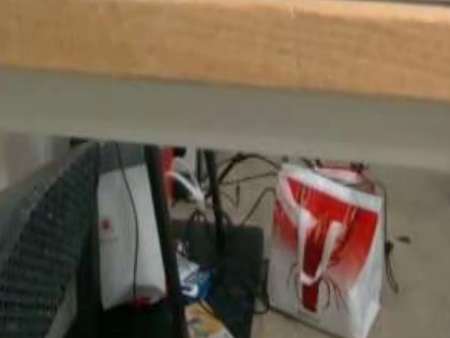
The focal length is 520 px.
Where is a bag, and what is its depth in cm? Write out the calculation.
Position in the image: (328, 212)
Edge pixels: (271, 249), (382, 260)
Size in pixels = √((382 − 271)² + (260 − 249)²) = 112 px
True size ≈ 29.9 cm
Depth = focal length × true size / size in pixels = 520 × 29.9 / 112 = 138.8 cm
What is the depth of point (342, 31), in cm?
16.7
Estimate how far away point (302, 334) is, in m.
1.405
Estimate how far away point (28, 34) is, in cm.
17.6
